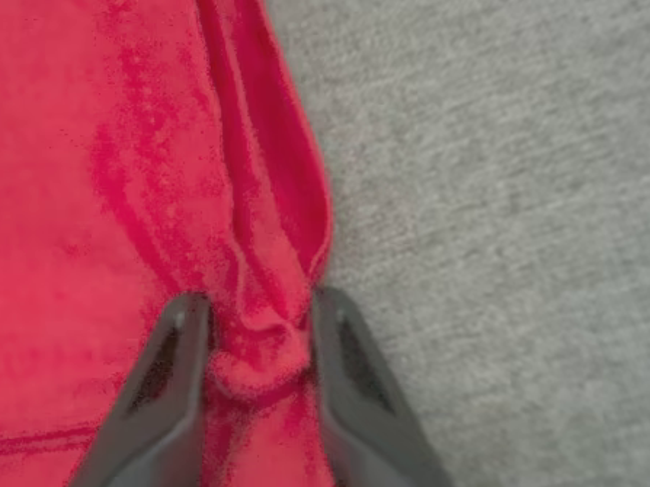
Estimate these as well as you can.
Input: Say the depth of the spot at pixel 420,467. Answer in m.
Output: 0.071 m
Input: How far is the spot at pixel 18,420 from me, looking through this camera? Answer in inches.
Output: 3.6 in
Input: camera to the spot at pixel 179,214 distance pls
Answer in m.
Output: 0.098 m
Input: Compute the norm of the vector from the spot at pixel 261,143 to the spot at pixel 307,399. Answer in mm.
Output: 37 mm
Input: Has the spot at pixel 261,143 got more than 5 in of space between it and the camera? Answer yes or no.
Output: no
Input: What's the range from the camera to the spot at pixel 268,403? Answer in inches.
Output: 3.5 in
